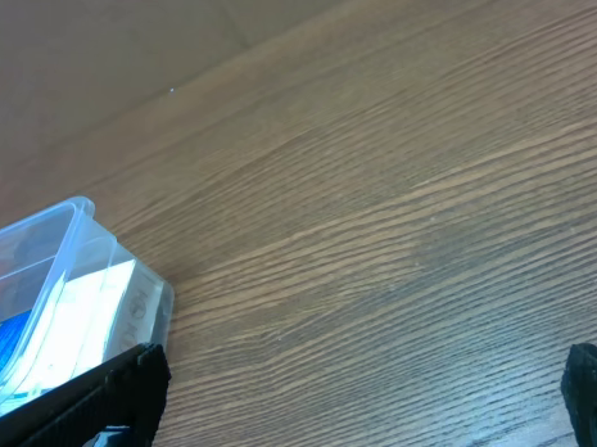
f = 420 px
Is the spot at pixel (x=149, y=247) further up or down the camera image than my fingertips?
up
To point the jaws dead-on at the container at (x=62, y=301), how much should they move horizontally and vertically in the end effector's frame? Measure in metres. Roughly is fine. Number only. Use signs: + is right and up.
[-0.21, -0.11]
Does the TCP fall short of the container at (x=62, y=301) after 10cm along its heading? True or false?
true
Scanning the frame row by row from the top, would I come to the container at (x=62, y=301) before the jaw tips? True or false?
true
